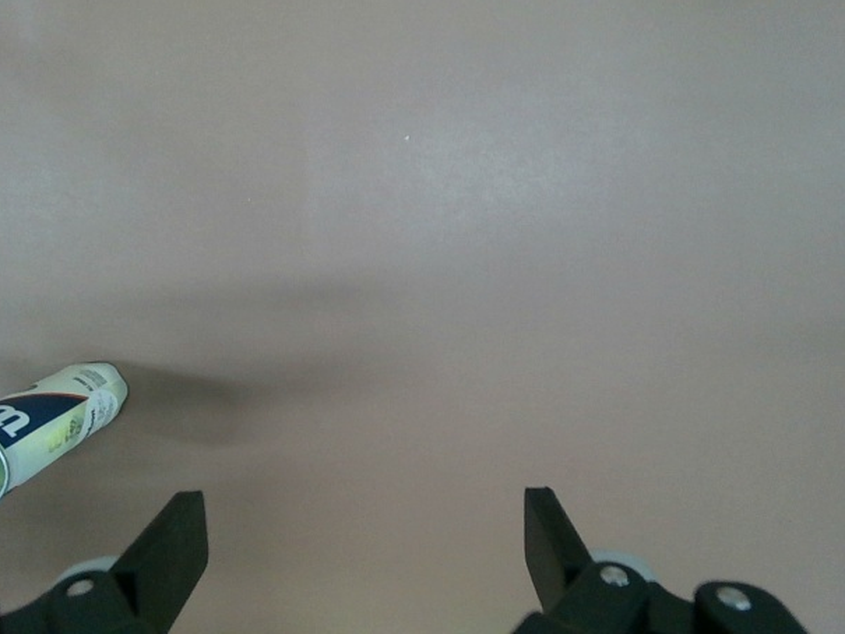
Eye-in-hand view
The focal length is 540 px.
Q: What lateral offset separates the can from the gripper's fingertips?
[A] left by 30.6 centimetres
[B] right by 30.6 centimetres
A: A
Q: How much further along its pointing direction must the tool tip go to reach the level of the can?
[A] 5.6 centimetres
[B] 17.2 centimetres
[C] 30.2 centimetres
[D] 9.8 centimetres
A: C
